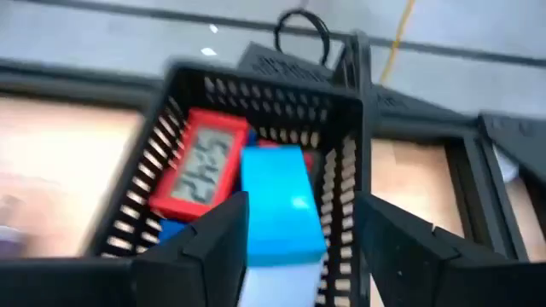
Question: Scanning the photo from the right edge inward, does the red digital clock show up earlier than the blue block at (285, 229)?
Answer: no

Question: To guard the red digital clock against a sideways collision with the blue block at (285, 229), on which side of the red digital clock should a bumper go, right or left?
Answer: right

